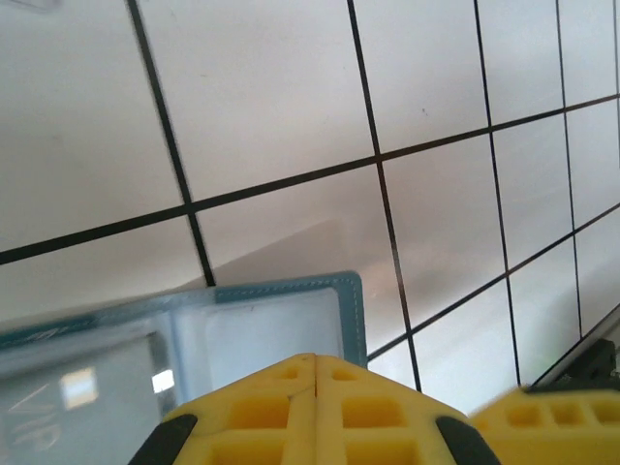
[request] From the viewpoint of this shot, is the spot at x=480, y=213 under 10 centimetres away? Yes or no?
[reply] No
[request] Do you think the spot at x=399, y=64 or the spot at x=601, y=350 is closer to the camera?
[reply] The spot at x=399, y=64
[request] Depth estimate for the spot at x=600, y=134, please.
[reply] 33 centimetres
